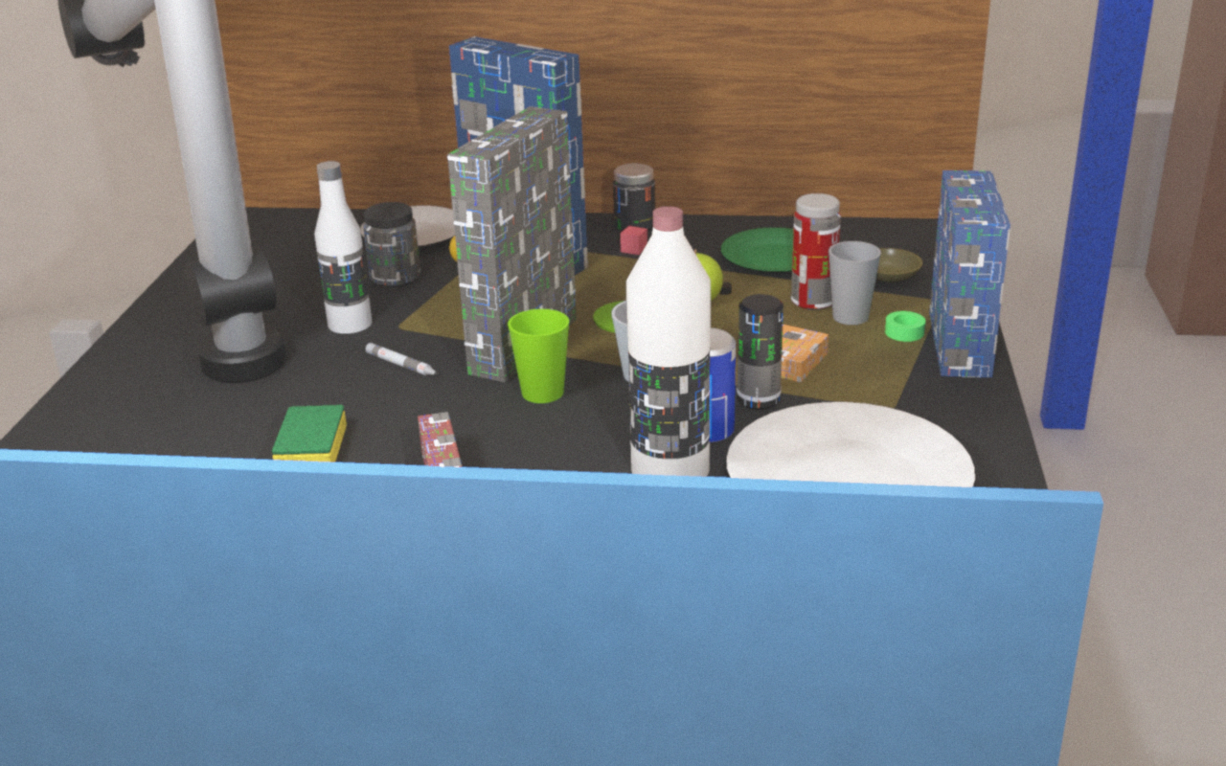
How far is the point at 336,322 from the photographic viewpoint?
186.6 centimetres

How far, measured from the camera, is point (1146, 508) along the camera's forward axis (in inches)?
115.73

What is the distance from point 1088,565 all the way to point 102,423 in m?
1.15

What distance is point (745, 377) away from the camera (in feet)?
5.38

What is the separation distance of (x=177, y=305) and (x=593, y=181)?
2.358 ft

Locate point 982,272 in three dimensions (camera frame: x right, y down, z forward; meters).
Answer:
(0.444, -0.133, 1.642)

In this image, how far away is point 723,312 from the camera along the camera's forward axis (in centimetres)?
189.3

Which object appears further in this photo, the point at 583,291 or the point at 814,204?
the point at 583,291

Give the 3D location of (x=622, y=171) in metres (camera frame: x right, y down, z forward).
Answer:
(0.014, -0.327, 2.119)

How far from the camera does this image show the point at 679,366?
143.6 cm

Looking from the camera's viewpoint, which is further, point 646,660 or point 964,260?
point 964,260

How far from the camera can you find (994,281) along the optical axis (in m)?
1.65

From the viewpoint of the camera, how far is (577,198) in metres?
1.97

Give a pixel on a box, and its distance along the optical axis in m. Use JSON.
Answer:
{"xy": [511, 232], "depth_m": 1.675}

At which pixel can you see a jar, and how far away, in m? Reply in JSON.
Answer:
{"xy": [814, 250], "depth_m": 1.841}

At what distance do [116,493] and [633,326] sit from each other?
0.56 m

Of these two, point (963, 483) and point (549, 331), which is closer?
point (963, 483)

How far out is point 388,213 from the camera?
196.5 cm

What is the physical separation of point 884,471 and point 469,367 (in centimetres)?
54.9
